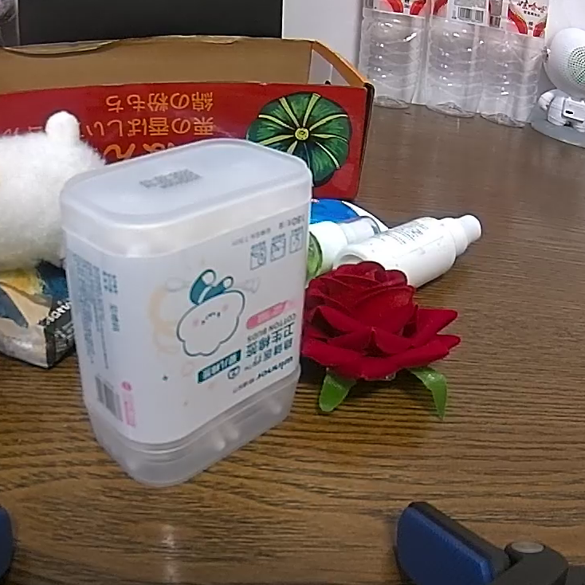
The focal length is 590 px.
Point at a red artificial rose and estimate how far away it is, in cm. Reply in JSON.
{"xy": [374, 323], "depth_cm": 18.5}
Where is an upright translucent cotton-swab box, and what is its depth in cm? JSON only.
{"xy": [187, 307], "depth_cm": 13.8}
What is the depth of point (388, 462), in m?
0.177
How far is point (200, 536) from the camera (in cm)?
15.6
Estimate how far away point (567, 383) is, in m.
0.206
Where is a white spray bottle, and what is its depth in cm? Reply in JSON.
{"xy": [414, 247], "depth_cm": 23.9}
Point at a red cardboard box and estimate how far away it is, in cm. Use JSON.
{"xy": [191, 123], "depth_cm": 31.0}
